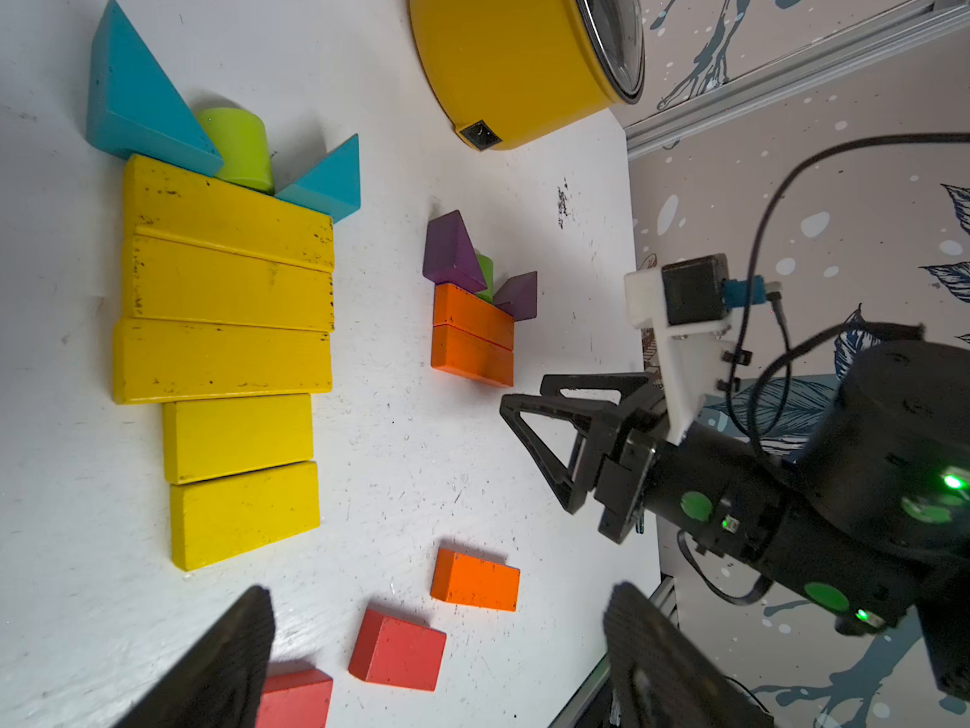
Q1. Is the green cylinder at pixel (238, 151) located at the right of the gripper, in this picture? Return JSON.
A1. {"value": false}

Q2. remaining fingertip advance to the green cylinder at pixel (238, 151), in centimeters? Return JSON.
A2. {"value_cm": 14.8}

